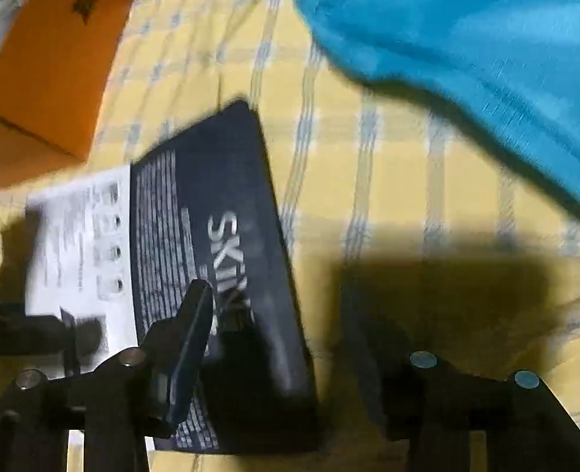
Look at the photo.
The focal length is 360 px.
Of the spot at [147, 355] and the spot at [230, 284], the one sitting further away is the spot at [230, 284].
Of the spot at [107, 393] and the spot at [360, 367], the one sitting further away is the spot at [360, 367].
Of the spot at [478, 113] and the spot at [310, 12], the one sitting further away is the spot at [310, 12].
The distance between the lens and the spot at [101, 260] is 180 mm.
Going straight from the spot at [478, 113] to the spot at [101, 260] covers 192 mm.
